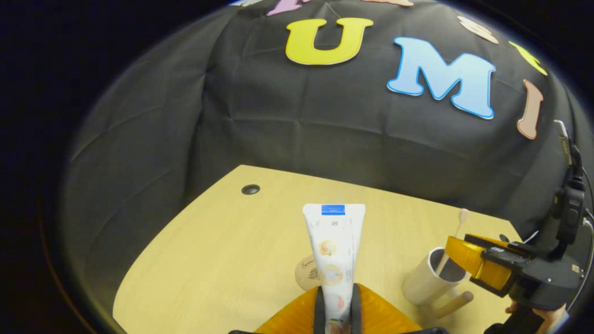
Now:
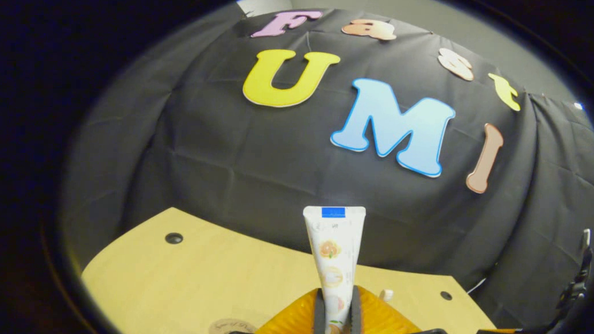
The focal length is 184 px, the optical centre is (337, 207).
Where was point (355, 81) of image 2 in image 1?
[395, 39]
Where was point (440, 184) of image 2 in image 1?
[494, 126]
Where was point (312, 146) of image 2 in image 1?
[371, 93]
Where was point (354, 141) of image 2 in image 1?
[410, 87]
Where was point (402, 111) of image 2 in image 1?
[447, 63]
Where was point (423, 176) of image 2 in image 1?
[477, 117]
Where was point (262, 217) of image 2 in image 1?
[333, 161]
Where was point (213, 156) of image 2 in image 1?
[275, 113]
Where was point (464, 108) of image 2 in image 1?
[501, 64]
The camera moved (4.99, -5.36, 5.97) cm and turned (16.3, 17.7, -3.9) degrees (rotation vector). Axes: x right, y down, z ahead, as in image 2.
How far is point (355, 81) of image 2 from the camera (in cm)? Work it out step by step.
Same point in image 1: (395, 39)
Lens distortion: too large to triangulate
Estimated depth ≈ 54.0 cm
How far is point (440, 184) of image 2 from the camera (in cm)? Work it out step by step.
Same point in image 1: (494, 126)
Lens distortion: too large to triangulate
Estimated depth ≈ 62.6 cm
